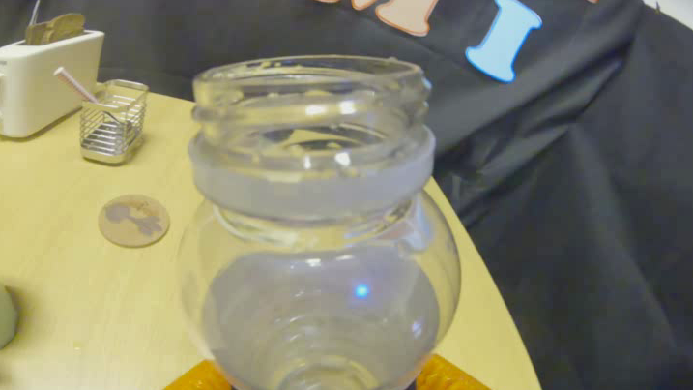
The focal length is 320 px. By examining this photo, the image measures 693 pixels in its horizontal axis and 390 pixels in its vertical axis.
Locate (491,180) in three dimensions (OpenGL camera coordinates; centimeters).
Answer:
(42.6, 5.5, -86.6)

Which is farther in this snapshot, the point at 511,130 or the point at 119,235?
the point at 511,130

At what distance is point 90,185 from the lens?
305 mm

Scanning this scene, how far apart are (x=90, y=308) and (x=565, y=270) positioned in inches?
40.99

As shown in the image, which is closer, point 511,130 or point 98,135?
point 98,135

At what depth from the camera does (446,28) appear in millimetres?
651

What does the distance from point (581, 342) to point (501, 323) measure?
0.54 metres

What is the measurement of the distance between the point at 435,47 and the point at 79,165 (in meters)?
0.78

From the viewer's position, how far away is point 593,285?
2.137ft

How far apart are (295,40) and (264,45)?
7.5 centimetres

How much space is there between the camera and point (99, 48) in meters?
0.39

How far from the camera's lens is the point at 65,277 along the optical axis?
0.20 m

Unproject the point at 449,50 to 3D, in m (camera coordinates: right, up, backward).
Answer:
(0.260, 0.415, -0.688)

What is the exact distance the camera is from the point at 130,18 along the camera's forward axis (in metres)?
0.55

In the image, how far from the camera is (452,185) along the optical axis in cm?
89.3

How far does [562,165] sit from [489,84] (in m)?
0.37

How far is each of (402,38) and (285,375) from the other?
0.79 metres

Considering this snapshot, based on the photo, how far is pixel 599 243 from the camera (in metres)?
0.67

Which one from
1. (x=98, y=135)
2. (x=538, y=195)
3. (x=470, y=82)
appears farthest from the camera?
(x=538, y=195)

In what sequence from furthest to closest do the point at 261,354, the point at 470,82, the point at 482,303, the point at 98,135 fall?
the point at 470,82 → the point at 482,303 → the point at 98,135 → the point at 261,354

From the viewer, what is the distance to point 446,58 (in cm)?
70.2

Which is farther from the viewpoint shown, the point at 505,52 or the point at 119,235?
the point at 505,52

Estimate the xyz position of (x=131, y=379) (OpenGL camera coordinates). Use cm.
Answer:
(-17.0, -16.5, -16.6)
